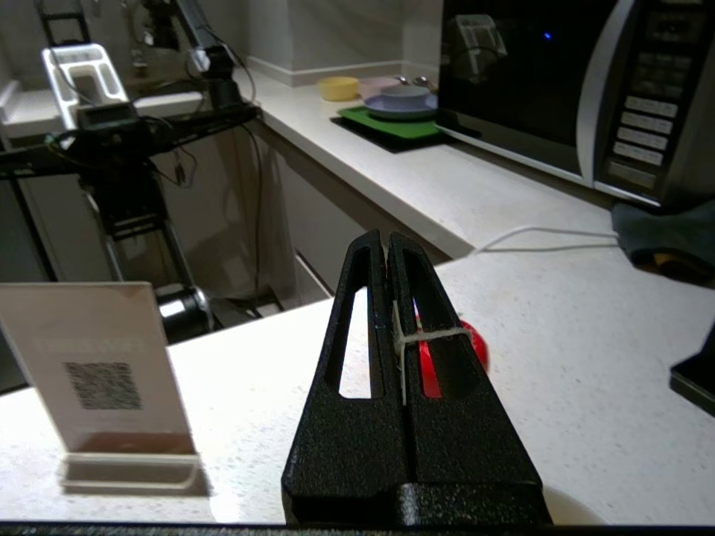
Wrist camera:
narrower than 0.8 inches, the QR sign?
No.
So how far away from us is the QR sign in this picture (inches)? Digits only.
12.6
